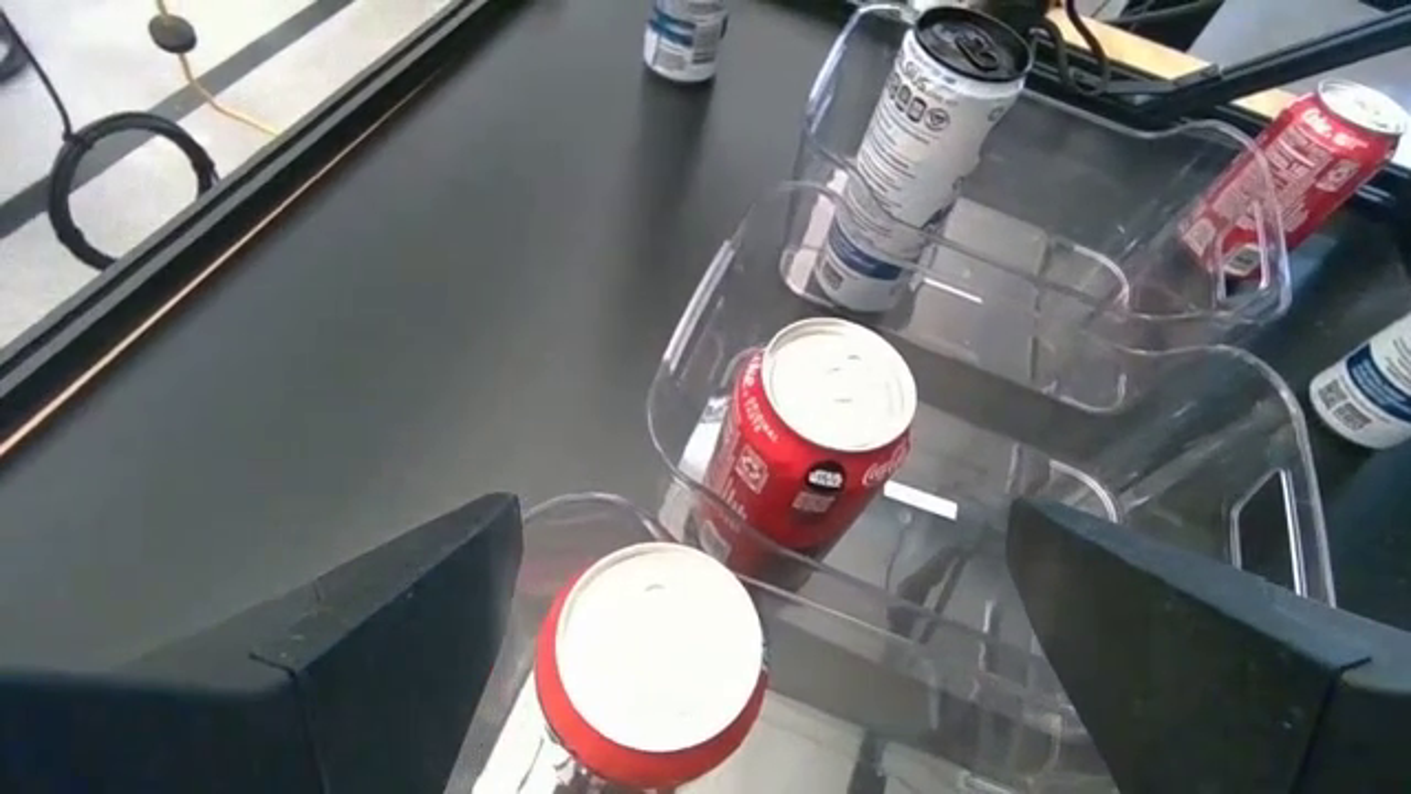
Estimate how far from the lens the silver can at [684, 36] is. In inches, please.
20 inches
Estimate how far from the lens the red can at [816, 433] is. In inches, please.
9 inches
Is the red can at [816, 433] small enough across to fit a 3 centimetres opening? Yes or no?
No
